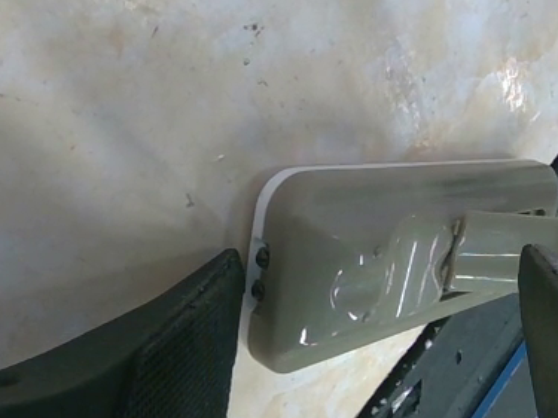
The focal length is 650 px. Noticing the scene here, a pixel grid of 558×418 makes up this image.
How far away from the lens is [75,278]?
0.435ft

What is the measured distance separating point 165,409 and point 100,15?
0.224 feet

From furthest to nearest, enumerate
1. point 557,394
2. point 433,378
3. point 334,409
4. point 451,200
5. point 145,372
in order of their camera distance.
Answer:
point 433,378 → point 334,409 → point 451,200 → point 557,394 → point 145,372

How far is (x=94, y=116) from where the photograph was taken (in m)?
0.124

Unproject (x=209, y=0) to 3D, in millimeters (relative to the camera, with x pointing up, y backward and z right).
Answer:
(42, -130, -13)

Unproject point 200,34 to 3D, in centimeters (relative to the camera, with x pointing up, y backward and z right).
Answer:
(3.5, -13.2, -1.5)

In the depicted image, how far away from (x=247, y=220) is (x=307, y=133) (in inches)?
1.02

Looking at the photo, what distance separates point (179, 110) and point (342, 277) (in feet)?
0.175

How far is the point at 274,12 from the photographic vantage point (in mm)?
141

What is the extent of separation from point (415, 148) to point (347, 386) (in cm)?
7.8

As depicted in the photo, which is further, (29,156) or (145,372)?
(29,156)

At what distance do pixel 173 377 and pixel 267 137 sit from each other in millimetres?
68

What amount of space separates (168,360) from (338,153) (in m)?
0.085

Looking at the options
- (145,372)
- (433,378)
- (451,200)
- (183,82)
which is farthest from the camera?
(433,378)

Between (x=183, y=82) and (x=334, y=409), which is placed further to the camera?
(x=334, y=409)

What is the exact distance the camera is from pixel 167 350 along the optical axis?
3.82 inches

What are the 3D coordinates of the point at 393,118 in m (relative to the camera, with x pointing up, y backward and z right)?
(0.026, -0.178, 0.033)

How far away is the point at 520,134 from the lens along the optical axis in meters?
0.228

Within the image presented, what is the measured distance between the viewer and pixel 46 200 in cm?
12.4

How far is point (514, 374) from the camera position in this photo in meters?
0.272

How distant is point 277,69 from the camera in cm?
14.7

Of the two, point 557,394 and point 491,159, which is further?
point 491,159

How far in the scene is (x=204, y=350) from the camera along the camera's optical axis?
0.380 feet
